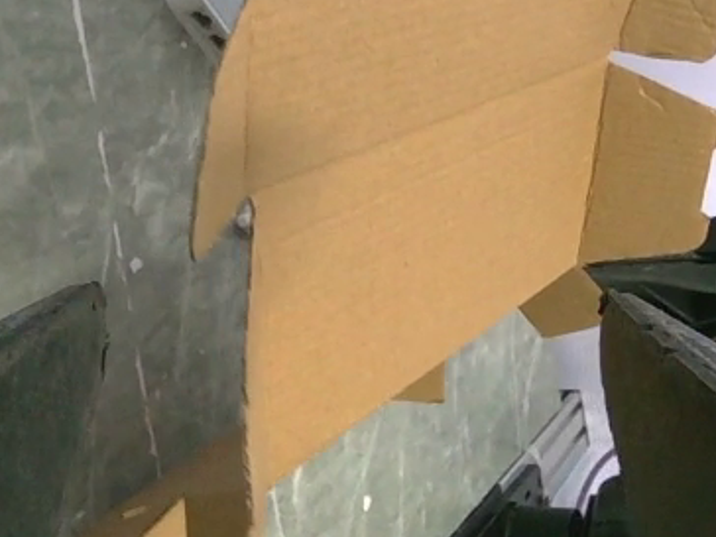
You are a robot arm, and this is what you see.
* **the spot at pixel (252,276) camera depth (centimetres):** 20.9
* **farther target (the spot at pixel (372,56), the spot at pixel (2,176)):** spot at pixel (2,176)
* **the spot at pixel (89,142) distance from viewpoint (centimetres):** 37.7
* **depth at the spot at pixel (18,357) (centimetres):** 11.6
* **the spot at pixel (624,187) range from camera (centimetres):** 32.9
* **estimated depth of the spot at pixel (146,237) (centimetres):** 40.3
